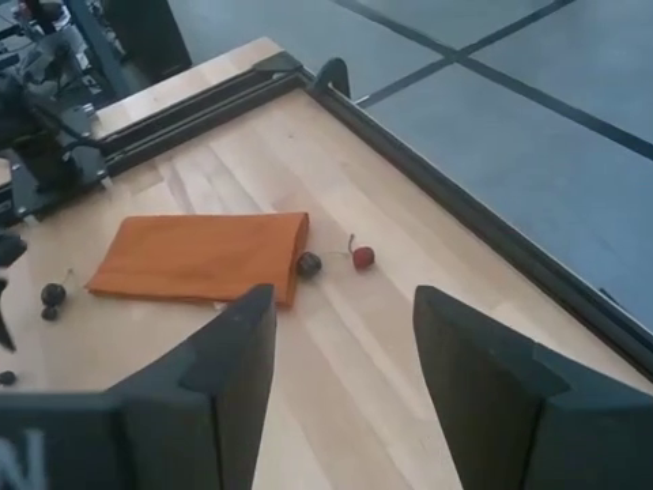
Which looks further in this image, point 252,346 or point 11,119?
point 11,119

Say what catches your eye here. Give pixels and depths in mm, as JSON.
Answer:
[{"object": "dark berry", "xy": [309, 264], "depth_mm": 432}, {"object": "stem", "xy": [351, 240], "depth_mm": 463}]

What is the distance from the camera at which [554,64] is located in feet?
6.892

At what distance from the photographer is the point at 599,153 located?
1.696 m

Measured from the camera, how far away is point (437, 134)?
1.905 meters

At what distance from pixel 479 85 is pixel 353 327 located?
199.6cm

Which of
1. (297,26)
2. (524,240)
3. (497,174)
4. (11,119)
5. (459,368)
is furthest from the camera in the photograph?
(297,26)

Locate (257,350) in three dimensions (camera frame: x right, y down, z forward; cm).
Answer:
(-1.3, 2.0, 8.4)

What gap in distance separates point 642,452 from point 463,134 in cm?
197.7

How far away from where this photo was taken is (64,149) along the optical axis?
1.796ft

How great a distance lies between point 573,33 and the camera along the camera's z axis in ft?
7.354

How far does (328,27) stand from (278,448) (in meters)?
2.775

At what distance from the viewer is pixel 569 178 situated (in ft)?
5.359

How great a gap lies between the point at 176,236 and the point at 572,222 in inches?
56.04

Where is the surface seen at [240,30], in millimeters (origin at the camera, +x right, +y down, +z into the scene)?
(-568, -1401, 2823)

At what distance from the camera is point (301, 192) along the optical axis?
0.520 m

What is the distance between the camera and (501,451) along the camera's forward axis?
0.222 feet

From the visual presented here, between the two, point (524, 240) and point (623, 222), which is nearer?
point (524, 240)
